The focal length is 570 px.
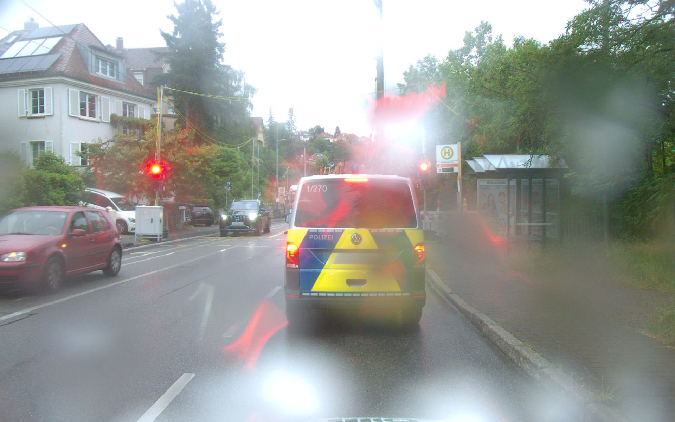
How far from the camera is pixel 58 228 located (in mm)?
11691

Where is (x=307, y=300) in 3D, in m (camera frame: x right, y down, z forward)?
(-0.43, 1.08, 6.94)

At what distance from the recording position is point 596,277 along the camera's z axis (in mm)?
10900

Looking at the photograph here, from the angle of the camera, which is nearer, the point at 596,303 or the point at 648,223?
the point at 596,303

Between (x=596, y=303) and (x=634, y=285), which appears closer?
(x=596, y=303)

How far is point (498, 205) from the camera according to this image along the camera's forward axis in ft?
62.5

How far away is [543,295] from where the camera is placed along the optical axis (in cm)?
944

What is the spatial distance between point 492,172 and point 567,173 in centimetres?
359

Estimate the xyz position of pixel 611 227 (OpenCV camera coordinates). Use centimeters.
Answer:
(927, 66, 1960)

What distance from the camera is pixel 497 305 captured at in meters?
8.57

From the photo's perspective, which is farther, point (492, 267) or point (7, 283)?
point (492, 267)

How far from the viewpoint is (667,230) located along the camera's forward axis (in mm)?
17937

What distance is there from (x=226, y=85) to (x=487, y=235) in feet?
107

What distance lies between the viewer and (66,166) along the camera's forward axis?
33885mm

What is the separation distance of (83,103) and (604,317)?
125 feet

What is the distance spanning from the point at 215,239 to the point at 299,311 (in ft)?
60.8

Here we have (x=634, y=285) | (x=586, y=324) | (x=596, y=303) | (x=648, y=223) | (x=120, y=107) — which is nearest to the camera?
(x=586, y=324)

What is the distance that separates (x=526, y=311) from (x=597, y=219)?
14.3 meters

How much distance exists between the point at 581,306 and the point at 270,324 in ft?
15.3

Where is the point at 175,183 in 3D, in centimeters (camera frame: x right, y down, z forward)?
(-855, -118, 2901)

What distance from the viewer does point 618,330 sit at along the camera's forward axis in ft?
21.3

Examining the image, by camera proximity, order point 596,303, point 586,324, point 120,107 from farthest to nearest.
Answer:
point 120,107 → point 596,303 → point 586,324

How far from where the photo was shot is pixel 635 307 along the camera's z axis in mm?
8273
